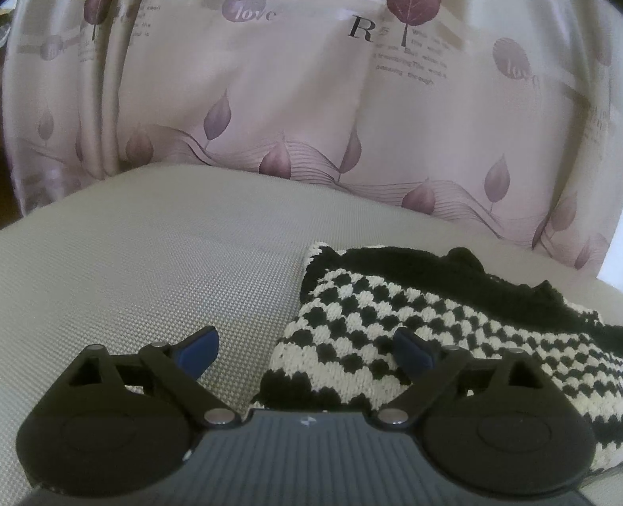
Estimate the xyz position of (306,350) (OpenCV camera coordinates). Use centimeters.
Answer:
(-0.2, 4.8, 14.0)

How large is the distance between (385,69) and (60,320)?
46.4 cm

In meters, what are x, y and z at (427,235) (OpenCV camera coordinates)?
(0.164, -0.025, 0.396)

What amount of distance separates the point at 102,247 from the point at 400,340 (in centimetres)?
26.8

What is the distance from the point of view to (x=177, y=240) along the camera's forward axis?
26.9 cm

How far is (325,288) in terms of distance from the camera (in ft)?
0.62

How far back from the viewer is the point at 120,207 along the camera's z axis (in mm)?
313

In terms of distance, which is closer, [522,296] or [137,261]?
[522,296]

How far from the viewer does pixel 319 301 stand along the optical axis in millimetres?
178

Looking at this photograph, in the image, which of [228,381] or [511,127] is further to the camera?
[511,127]

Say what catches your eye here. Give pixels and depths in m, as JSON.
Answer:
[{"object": "pink curtain", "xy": [311, 114], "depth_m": 0.449}, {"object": "small black-and-white checked knit garment", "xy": [350, 313], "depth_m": 0.170}]

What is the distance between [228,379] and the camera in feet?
0.48

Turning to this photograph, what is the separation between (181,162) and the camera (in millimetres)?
512

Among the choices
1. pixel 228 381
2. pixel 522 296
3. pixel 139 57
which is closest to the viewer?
pixel 228 381

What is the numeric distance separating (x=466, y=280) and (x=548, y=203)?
43.3 cm

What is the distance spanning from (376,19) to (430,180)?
0.29 m

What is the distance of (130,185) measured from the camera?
1.262 ft

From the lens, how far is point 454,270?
0.21m
